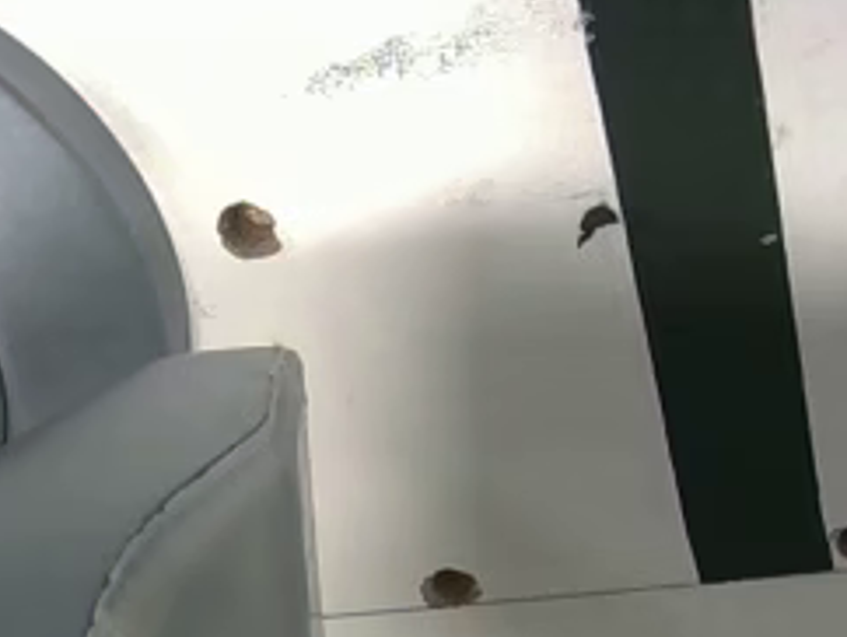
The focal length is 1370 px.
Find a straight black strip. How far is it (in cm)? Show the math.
Position in the image: (673, 134)
Endpoints: (604, 121), (762, 90)
Span in the image = sqrt((762 - 604)^2 + (121 - 90)^2) = 161 px
Real span: about 2.0 cm
Depth = focal length * real span / span in the image = 1370 * 2.0 / 161 = 17.0 cm
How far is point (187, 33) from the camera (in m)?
0.184
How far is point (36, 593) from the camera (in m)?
0.087
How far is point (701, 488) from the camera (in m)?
0.207
